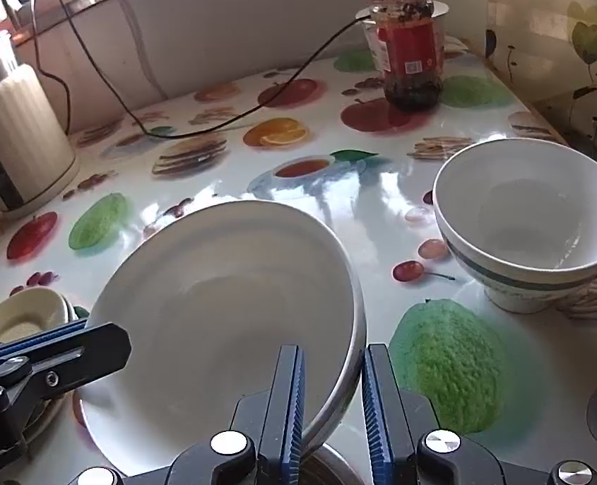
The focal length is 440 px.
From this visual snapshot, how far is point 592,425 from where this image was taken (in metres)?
0.173

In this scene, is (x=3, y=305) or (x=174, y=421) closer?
(x=174, y=421)

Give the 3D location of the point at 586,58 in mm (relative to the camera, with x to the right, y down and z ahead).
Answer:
(333, -219, 394)

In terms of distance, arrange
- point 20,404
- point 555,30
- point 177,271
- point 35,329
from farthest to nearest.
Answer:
point 555,30 → point 35,329 → point 177,271 → point 20,404

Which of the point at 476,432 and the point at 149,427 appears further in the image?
the point at 476,432

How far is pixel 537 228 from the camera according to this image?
0.234 meters

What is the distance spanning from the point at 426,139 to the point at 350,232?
0.460 ft

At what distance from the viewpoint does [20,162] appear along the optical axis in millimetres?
482

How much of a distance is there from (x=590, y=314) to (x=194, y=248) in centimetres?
22.7

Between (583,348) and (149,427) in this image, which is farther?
(583,348)

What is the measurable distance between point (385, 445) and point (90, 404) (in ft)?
0.376

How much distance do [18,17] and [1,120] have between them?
291 mm

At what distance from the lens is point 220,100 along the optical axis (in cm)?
60.3

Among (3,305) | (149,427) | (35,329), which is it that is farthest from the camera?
(3,305)

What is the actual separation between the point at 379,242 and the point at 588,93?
372 millimetres

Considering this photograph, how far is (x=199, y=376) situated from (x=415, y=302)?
0.506 feet

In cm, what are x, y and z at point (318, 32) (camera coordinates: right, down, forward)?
(2.7, -32.0, 61.0)

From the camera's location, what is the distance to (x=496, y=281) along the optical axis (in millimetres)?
192

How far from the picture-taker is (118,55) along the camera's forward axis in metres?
0.628

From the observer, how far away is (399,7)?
1.215 ft

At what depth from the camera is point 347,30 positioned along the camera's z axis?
23.76 inches

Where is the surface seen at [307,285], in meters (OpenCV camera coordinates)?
(0.003, 0.015, 0.155)

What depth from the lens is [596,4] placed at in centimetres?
34.4
